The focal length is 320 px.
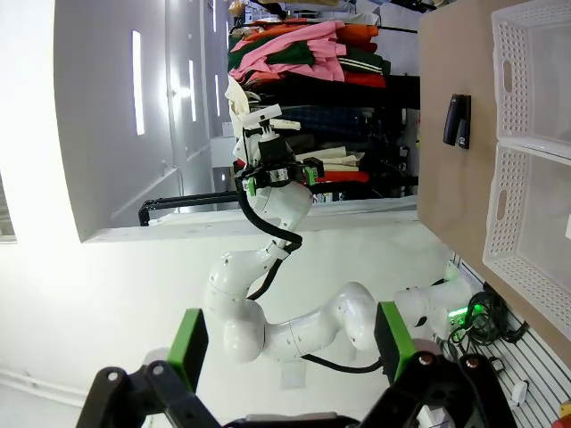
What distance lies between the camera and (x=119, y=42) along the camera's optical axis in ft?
7.761

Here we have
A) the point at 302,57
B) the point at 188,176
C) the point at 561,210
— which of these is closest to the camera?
the point at 561,210

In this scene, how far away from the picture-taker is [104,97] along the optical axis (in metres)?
2.179

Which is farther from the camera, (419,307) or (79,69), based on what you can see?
(79,69)

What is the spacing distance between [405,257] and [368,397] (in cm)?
111.6

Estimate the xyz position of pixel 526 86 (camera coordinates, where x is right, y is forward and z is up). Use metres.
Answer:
(0.388, 0.388, 0.214)

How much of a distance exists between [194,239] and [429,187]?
1311mm

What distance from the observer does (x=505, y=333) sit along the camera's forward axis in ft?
2.117

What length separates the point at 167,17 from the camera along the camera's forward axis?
12.042 feet

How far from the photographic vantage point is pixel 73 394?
7.153ft

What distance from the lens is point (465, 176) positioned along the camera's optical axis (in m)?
0.648

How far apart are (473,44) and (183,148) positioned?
4308 millimetres

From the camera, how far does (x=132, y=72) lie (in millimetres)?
2703

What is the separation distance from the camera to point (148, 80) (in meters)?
3.142

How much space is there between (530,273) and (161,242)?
5.703 ft

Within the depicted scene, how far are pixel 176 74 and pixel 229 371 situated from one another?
3.899 meters

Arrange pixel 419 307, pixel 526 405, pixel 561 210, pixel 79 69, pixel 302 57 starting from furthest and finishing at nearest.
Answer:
pixel 79 69, pixel 302 57, pixel 419 307, pixel 526 405, pixel 561 210

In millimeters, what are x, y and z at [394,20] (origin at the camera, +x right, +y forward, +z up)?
(1077, 2687, 1970)

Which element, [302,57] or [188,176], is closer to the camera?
[302,57]

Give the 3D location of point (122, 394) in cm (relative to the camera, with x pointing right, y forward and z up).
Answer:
(-5.4, 8.6, -5.8)

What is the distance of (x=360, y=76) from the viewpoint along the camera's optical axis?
1667mm

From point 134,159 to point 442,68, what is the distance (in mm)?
2779

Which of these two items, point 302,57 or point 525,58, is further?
point 302,57
